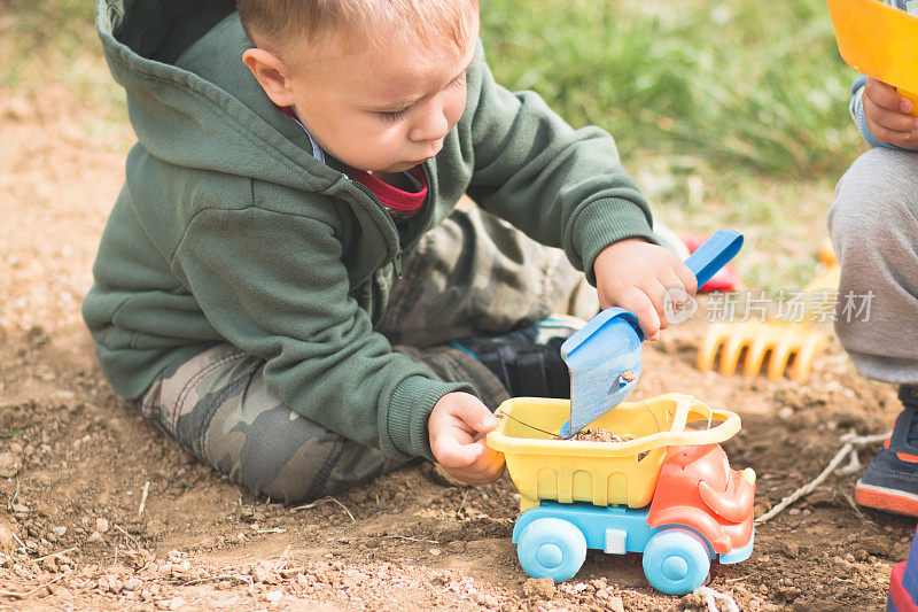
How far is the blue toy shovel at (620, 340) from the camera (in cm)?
174.9
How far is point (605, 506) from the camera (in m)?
1.736
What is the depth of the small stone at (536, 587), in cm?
173.0
